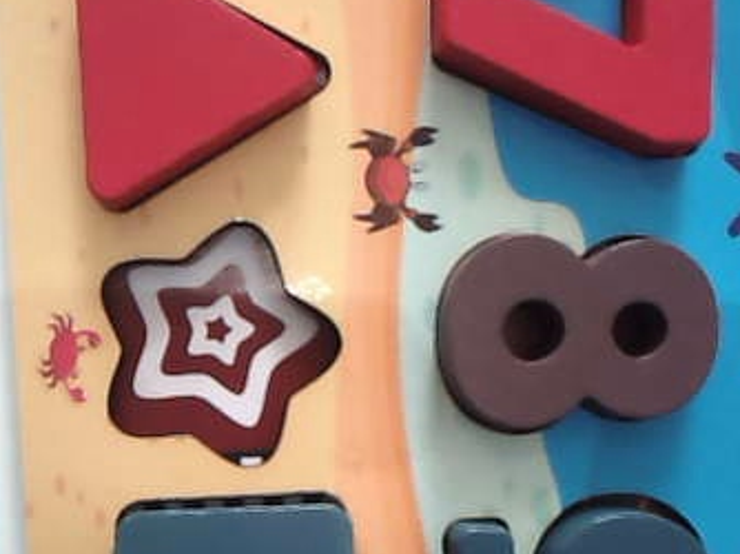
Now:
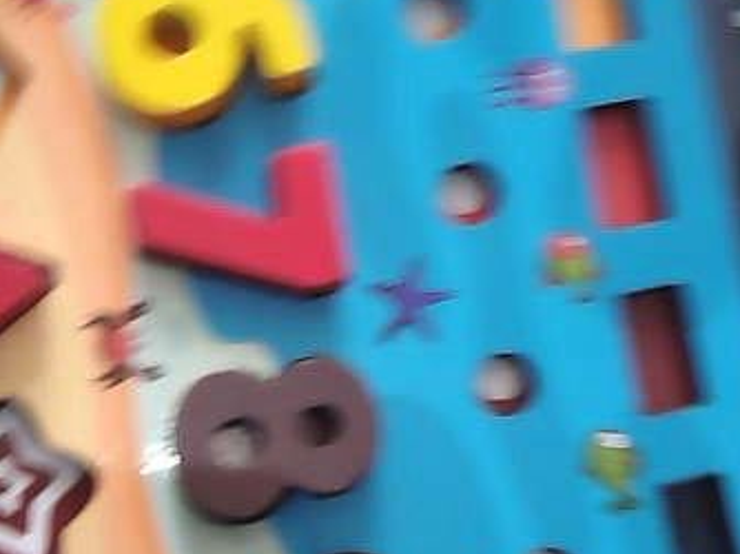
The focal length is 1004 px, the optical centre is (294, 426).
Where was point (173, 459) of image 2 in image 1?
[436, 336]
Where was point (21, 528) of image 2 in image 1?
[239, 384]
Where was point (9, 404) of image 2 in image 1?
[246, 230]
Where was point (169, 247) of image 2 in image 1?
[479, 59]
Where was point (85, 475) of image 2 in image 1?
[323, 335]
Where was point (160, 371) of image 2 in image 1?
[438, 220]
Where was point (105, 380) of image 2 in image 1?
[367, 220]
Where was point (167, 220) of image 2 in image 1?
[482, 23]
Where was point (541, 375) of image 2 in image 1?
out of view
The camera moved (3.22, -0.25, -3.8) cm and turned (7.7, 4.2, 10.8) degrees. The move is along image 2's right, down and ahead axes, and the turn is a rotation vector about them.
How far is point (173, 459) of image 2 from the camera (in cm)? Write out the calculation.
Same point in image 1: (436, 336)
Lens distortion: small
Corrected for the turn = (436, 336) rotated by (-7.7, -4.2, -10.8) degrees = (355, 453)
Disparity in x = 355 - 173 = 182 px
Pixels from centre = 355 - 294 = 61 px
Depth = (focal length · move right - pixels from centre · move ahead) / disparity = (1004 · 3.22 - 61 · (-3.8)) / 182 = (3232.88 - (-231.8)) / 182 = 3464.68 / 182 = 19.0 cm
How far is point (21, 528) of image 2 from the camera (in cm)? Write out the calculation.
Same point in image 1: (239, 384)
Lens distortion: small
Corrected for the turn = (239, 384) rotated by (-7.7, -4.2, -10.8) degrees = (170, 537)
Disparity in x = 170 - 21 = 149 px
Pixels from centre = 170 - 294 = -124 px
Depth = (focal length · move right - pixels from centre · move ahead) / disparity = (1004 · 3.22 - (-124) · (-3.8)) / 149 = (3232.88 - 471.2) / 149 = 2761.68 / 149 = 18.5 cm
